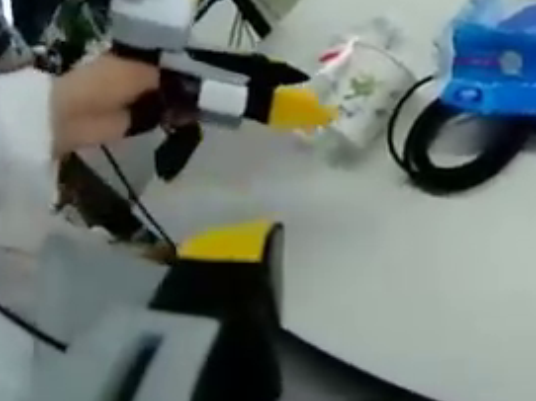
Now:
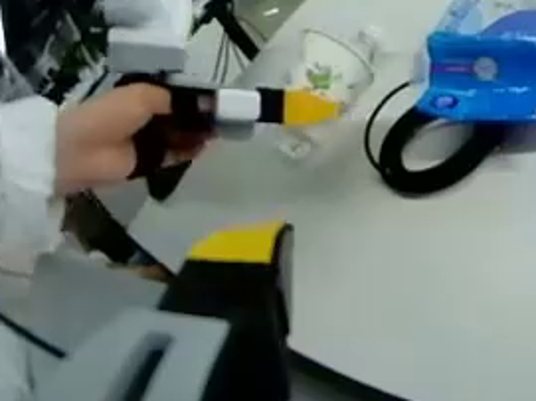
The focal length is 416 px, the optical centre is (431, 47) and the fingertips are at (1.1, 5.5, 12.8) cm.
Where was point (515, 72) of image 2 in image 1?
out of view
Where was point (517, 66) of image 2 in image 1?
out of view
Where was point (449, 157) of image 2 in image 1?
[481, 153]
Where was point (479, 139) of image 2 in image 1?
[508, 135]
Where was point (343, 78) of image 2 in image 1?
[360, 66]
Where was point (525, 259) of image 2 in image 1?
out of view
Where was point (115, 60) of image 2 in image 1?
[119, 33]
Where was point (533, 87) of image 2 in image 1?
out of view
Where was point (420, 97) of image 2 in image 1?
[443, 89]
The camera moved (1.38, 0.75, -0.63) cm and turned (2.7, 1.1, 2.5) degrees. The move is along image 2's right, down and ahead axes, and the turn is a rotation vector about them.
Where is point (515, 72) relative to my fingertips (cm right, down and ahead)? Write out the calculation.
Match in image 1: out of view, so can't triangulate
Estimated depth ~ 31.7 cm
Right of the camera = (x - centre x) * depth / focal length = (515 - 431) * 31.7 / 416 = 6.4 cm
Down from the camera = (y - centre y) * depth / focal length = (72 - 47) * 31.7 / 416 = 1.9 cm
Offset = (right, down, depth) - fingertips = (6.4, 1.9, 31.7) - (1.1, 5.5, 12.8) = (5.3, -3.6, 18.9) cm
Between the fingers? no
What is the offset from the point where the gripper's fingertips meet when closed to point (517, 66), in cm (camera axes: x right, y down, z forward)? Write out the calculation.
Match in image 1: out of view, so can't triangulate
Estimated depth ~ 31.8 cm
Right of the camera = (x - centre x) * depth / focal length = (517 - 431) * 31.8 / 416 = 6.6 cm
Down from the camera = (y - centre y) * depth / focal length = (66 - 47) * 31.8 / 416 = 1.5 cm
Offset = (right, down, depth) - fingertips = (6.6, 1.5, 31.8) - (1.1, 5.5, 12.8) = (5.5, -4.0, 19.0) cm
Between the fingers? no
